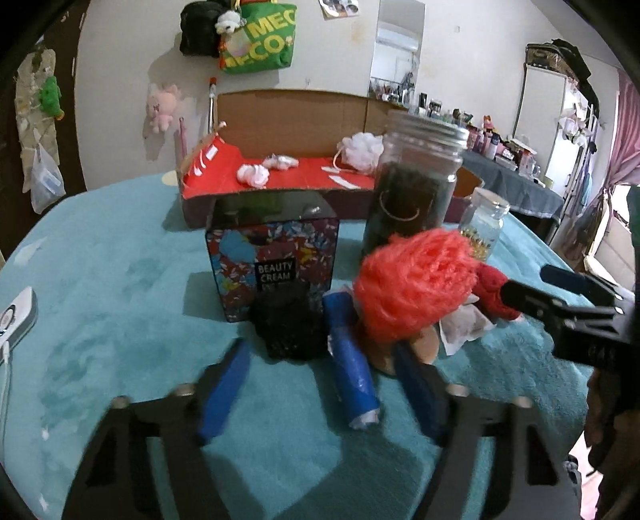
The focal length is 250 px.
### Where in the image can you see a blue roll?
(352, 367)

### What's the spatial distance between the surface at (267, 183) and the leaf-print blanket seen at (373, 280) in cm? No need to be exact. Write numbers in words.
not in the image

